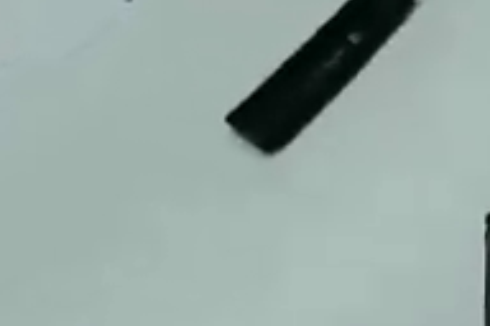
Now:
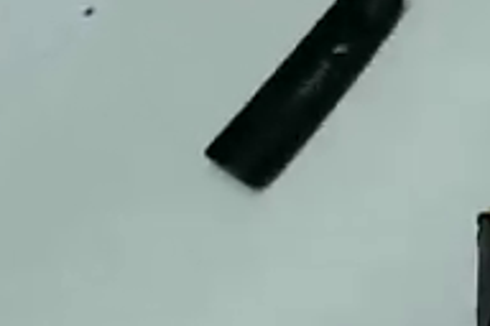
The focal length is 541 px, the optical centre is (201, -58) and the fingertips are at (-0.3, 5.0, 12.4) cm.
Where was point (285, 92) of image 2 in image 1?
[304, 70]
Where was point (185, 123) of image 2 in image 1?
[205, 97]
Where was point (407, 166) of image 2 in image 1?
[408, 143]
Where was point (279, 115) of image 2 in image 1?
[296, 90]
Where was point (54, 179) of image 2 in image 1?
[82, 146]
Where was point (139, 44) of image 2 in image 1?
[167, 31]
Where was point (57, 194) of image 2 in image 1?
[83, 159]
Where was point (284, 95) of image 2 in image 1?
[302, 73]
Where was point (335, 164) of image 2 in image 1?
[347, 140]
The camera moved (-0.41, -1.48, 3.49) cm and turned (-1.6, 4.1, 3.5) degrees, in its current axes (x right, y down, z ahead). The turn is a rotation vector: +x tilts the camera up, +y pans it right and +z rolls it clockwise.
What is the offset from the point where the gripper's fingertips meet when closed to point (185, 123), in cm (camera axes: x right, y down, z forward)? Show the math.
In image 1: (205, 97)
Lens distortion: small
Corrected for the turn = (205, 97) rotated by (1.6, -4.1, -3.5) degrees = (175, 82)
Shift in y = 82 - 123 = -41 px
Pixels from centre = 82 - (-58) = 140 px
Depth = (focal length * move down - pixels from centre * move ahead) / shift = (541 * (-1.48) - 140 * 3.49) / (-41) = (-800.68 - 488.6) / (-41) = -1289.28 / (-41) = 31.4 cm
Right of the camera ≈ -1.0 cm
Down from the camera ≈ 11.0 cm
From the fingertips = (right, down, depth) - fingertips = (-1.0, 11.0, 31.4) - (-0.3, 5.0, 12.4) = (-0.7, 6.0, 19.0) cm
Between the fingers? no
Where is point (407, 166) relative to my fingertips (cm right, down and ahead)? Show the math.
In image 1: (408, 143)
Lens distortion: too large to triangulate
Estimated depth ≈ 23.2 cm
Right of the camera ≈ 10.0 cm
Down from the camera ≈ 10.9 cm
From the fingertips = (right, down, depth) - fingertips = (10.0, 10.9, 23.2) - (-0.3, 5.0, 12.4) = (10.3, 5.9, 10.8) cm
Between the fingers? no
